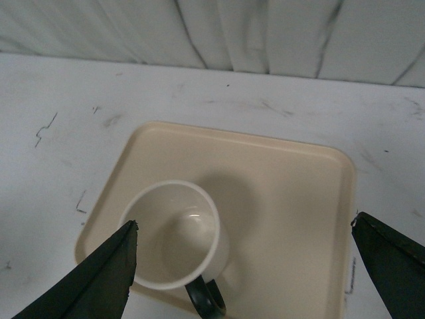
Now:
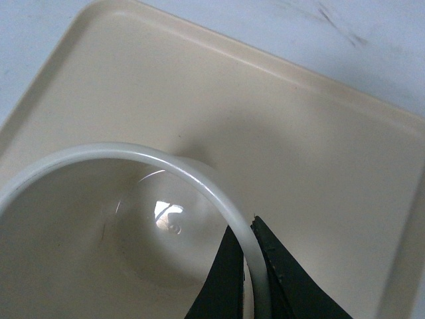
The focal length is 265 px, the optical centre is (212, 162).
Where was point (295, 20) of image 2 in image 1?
[249, 111]
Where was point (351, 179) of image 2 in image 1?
[298, 191]
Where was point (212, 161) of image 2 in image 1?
[214, 198]
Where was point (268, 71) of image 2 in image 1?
[238, 141]
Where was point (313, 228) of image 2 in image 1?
[280, 224]
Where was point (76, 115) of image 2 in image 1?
[134, 188]
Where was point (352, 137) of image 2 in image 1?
[293, 167]
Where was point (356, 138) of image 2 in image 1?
[296, 167]
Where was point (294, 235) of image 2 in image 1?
[269, 230]
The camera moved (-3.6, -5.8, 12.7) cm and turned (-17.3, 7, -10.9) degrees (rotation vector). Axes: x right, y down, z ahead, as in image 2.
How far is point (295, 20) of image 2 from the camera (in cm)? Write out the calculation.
Match in image 1: (249, 111)
Lens distortion: small
Corrected for the turn = (249, 111) rotated by (17.3, -7, 10.9) degrees = (236, 28)
Disparity in x = 236 - 295 = -59 px
Pixels from centre = 236 - 212 = 24 px
Depth = (focal length * move right - pixels from centre * move ahead) / disparity = (265 * (-3.6) - 24 * 12.7) / (-59) = (-954 - 304.8) / (-59) = -1258.8 / (-59) = 21.3 cm
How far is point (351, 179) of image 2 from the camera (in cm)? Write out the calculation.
Match in image 1: (298, 191)
Lens distortion: small
Corrected for the turn = (298, 191) rotated by (17.3, -7, 10.9) degrees = (264, 123)
Disparity in x = 264 - 351 = -87 px
Pixels from centre = 264 - 212 = 52 px
Depth = (focal length * move right - pixels from centre * move ahead) / disparity = (265 * (-3.6) - 52 * 12.7) / (-87) = (-954 - 660.4) / (-87) = -1614.4 / (-87) = 18.6 cm
